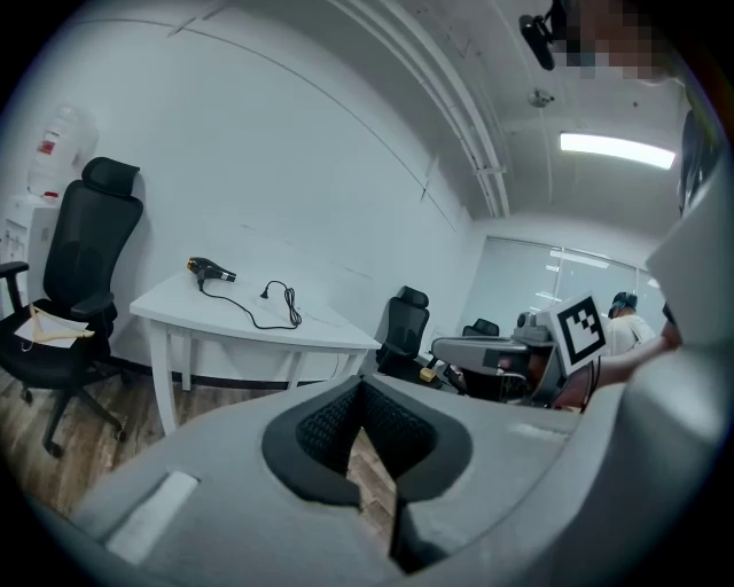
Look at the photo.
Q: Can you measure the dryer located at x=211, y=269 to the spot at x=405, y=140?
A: 1838 mm.
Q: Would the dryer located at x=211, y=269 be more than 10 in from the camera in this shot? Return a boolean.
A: True
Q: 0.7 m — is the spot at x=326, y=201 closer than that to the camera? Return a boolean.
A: False
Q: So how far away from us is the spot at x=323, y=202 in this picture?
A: 1043 mm.
